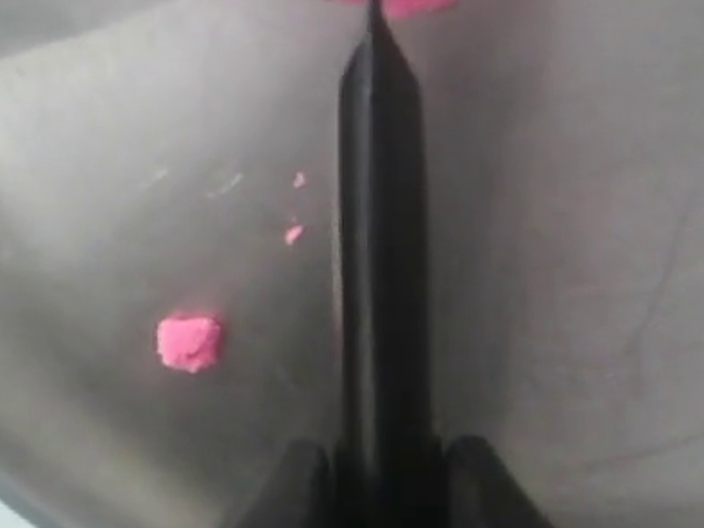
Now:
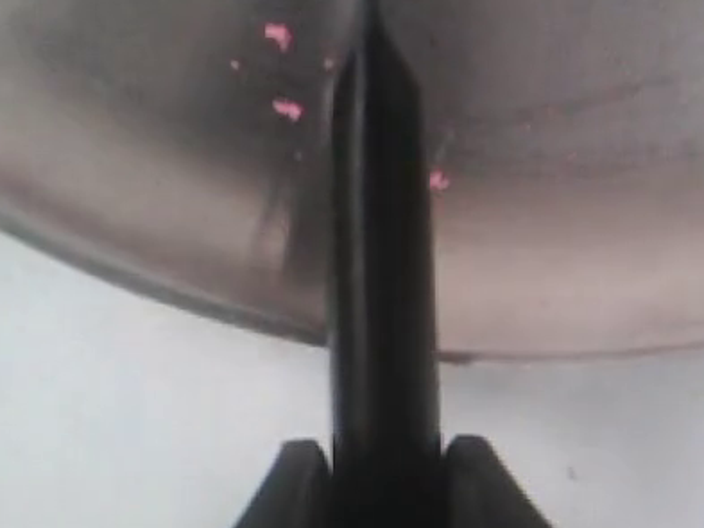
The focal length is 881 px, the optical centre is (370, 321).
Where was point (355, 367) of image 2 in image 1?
moved
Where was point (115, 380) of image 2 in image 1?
out of view
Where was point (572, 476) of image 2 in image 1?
out of view
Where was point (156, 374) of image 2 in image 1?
out of view
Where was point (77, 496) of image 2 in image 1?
out of view
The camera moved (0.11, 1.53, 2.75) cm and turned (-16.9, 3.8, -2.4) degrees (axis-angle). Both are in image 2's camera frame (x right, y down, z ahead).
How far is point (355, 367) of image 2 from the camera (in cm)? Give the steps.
Match in image 1: it moved, so can't triangulate
Estimated depth ≈ 11.2 cm
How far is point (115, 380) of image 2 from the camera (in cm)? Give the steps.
Match in image 1: out of view, so can't triangulate
Estimated depth ≈ 15.8 cm
